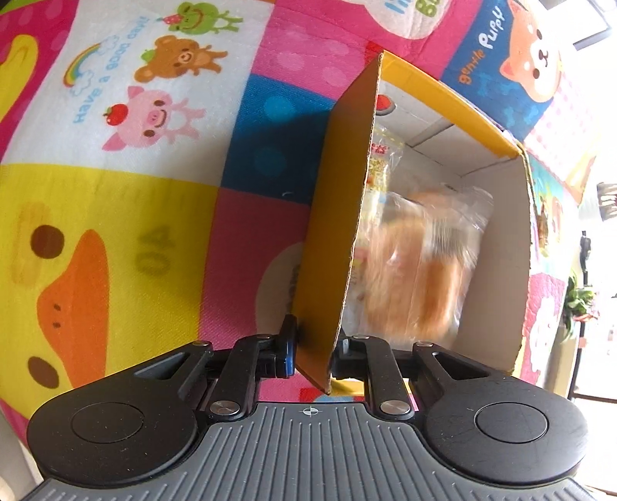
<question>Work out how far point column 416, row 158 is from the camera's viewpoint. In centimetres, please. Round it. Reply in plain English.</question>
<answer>The photo places point column 416, row 158 at a depth of 21 centimeters.</answer>
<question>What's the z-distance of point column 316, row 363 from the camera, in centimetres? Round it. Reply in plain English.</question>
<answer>The photo places point column 316, row 363 at a depth of 12 centimeters.</answer>
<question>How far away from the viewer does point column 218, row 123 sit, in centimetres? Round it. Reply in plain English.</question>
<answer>The range from the camera to point column 218, row 123 is 18 centimeters.</answer>
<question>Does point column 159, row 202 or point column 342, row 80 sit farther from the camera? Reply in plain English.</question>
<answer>Comparing how far point column 159, row 202 and point column 342, row 80 are from the camera, the farther is point column 342, row 80.</answer>
